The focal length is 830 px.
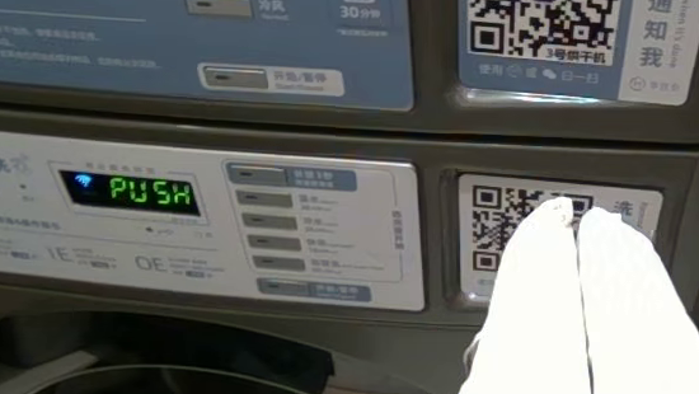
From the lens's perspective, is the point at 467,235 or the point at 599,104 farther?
the point at 467,235

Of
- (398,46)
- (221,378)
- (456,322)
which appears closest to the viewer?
(398,46)

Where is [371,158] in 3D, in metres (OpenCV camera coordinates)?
(0.012, -0.018, 0.403)

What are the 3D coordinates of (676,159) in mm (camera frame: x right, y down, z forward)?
(151, -19, 371)

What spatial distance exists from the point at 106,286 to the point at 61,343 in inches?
4.27

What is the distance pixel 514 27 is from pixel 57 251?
0.29m

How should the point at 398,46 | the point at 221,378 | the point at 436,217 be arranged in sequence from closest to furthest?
the point at 398,46
the point at 436,217
the point at 221,378

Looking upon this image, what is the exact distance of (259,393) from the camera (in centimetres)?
59.3

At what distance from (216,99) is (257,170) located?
0.04 meters

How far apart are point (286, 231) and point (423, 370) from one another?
0.424 feet

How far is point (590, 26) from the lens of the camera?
0.34 meters

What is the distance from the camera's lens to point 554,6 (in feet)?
1.10

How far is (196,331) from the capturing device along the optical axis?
54.5 cm

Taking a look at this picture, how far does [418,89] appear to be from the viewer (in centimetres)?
37.1

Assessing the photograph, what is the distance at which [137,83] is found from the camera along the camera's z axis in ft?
1.32

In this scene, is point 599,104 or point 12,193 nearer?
point 599,104

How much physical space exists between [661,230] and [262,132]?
0.20m

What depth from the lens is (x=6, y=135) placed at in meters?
0.45

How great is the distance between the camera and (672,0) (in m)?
0.32

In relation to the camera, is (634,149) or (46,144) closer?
(634,149)

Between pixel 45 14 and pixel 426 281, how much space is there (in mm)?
215

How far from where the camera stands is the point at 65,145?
44.1 cm

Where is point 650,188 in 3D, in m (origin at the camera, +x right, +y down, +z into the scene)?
(0.143, -0.005, 0.383)
